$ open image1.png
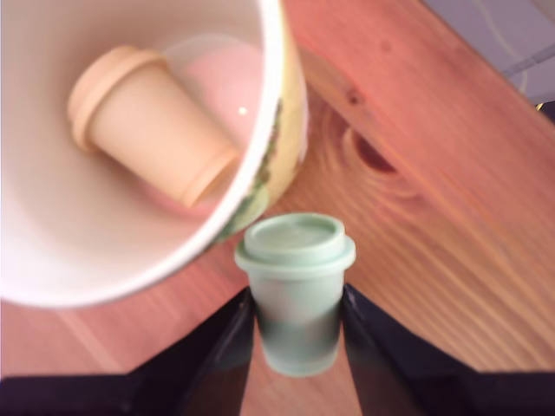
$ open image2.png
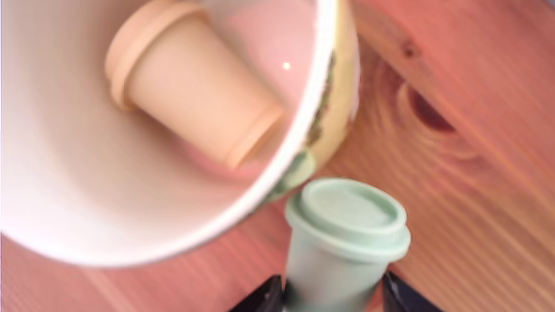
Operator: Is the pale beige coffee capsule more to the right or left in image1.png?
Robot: left
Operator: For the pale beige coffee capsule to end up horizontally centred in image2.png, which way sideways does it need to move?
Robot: right
